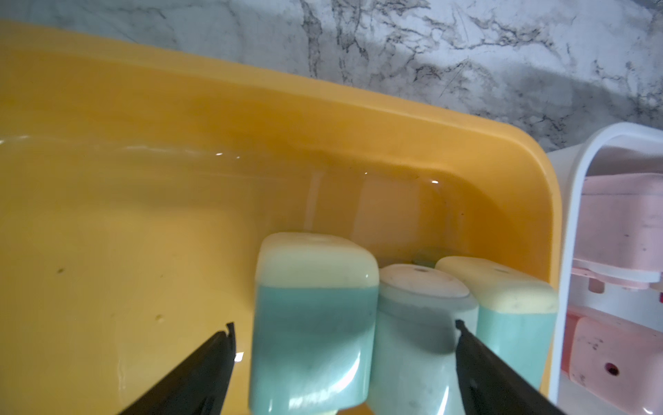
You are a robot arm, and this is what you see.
### Project the fingertip-to-yellow plastic bin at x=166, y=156 vector onto the approach axis: how long is it?
8.1cm

### State the up/down offset of the yellow plastic bin from the gripper's pointing line in the end effector's frame.
5.2cm up

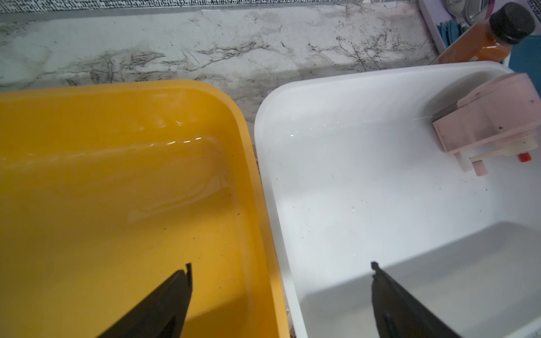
### Project the fingertip-to-pink sharpener vector onto the approach axis: how long is it?
14.9cm

### State the up/down offset of the pink sharpener from the gripper's pointing line in the end effector's frame.
4.8cm up

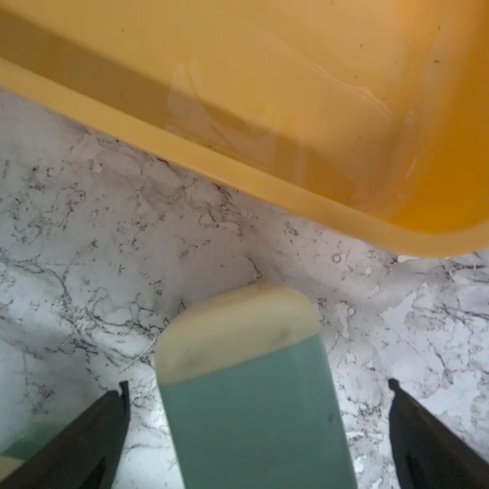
### Project the fingertip-to-yellow plastic tray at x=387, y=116 vector onto the approach axis: how long is it?
12.0cm

### State the up/down offset of the mint green pencil sharpener from the gripper's pointing line in the end effector's frame.
2.4cm up

